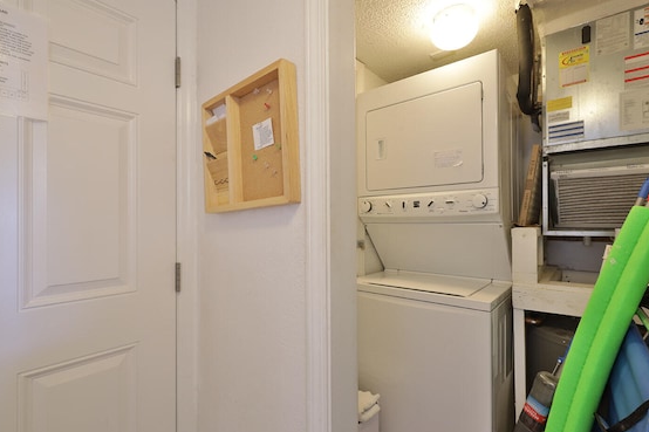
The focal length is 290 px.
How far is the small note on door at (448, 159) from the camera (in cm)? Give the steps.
Edge pixels: (433, 159), (462, 157)
Real size ≈ 16.4 cm
Size in the image = √((462 − 433)² + (159 − 157)²) = 29 px
Depth = focal length × real size / size in the image = 290 × 16.4 / 29 = 164.0 cm
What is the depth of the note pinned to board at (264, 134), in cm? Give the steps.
Edge pixels: (261, 121), (264, 148)
Real size ≈ 8.6 cm
Size in the image = √((264 − 261)² + (148 − 121)²) = 27 px
Depth = focal length × real size / size in the image = 290 × 8.6 / 27 = 92.4 cm
